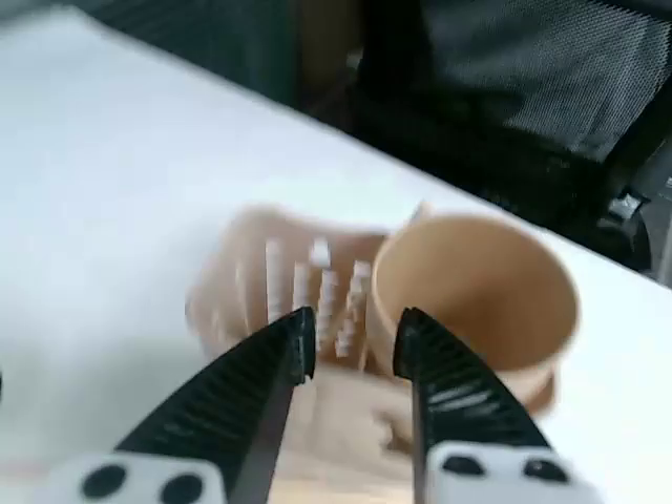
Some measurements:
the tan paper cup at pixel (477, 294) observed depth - 8.7 inches
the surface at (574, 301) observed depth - 6.7 inches
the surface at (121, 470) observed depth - 2.9 inches
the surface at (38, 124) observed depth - 17.5 inches
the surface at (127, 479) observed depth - 2.8 inches
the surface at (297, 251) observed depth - 10.0 inches
